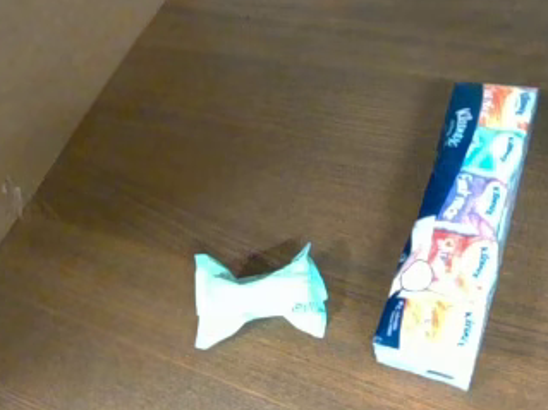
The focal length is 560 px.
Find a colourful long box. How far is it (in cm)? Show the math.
Position in the image: (426, 343)
Opposite edges: (420, 219), (503, 240)
Size in pixels = √((503 - 420)² + (240 - 219)²) = 86 px
True size ≈ 6.6 cm
Depth = focal length × true size / size in pixels = 560 × 6.6 / 86 = 43.0 cm
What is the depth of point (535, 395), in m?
0.419
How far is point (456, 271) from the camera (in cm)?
42.2
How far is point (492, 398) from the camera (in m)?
0.425
